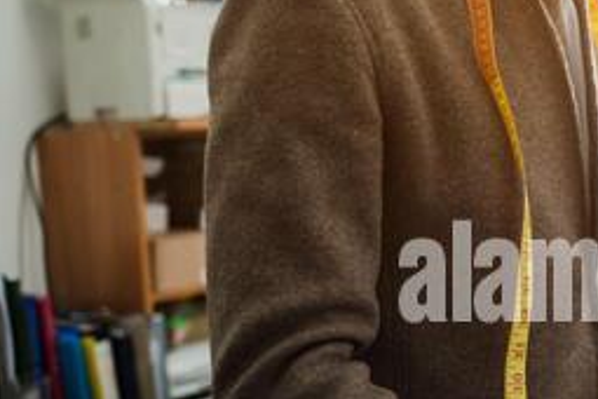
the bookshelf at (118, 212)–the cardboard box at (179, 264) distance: 0.21 m
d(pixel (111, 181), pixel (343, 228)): 1.84 m
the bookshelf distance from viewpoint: 3.85 m
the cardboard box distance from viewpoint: 3.95 m
